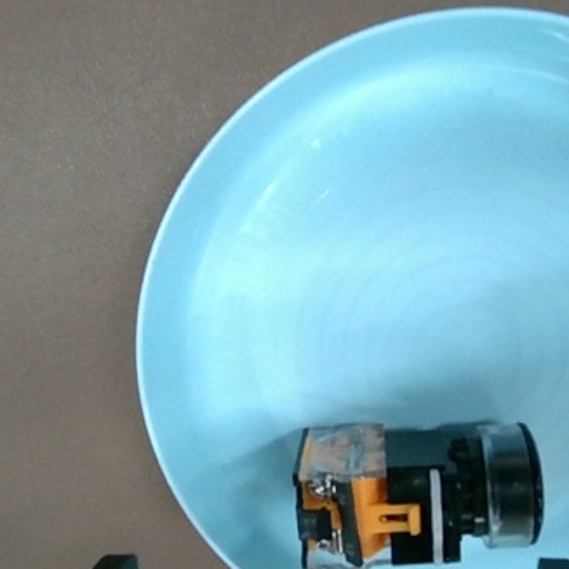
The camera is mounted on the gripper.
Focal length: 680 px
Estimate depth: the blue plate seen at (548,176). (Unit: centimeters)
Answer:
19.0 cm
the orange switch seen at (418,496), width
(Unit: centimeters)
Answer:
3.6 cm
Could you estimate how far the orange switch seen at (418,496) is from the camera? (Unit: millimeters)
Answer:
177 mm
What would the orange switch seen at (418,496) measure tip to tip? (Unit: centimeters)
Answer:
6.7 cm
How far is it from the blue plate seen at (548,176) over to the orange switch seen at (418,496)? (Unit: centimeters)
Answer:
9.6 cm
